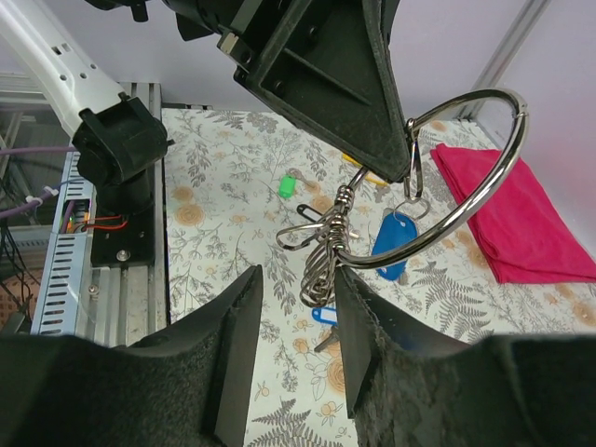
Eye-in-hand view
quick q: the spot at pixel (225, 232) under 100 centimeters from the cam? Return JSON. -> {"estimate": true}
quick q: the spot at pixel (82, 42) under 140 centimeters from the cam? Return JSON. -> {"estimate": true}
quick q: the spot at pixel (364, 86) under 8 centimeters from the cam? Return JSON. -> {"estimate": false}
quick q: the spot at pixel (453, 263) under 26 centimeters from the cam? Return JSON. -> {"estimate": false}
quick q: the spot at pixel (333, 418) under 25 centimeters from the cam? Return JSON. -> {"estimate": false}
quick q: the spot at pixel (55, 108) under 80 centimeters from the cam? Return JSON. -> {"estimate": true}
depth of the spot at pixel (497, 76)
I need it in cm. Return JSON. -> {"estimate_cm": 82.7}
